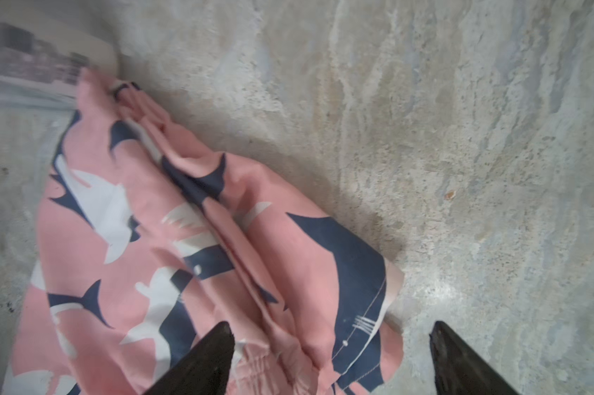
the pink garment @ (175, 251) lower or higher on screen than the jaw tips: higher
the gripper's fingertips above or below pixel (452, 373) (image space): above
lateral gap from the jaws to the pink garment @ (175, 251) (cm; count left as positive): +8.1
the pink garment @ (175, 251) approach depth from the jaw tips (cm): 4.4
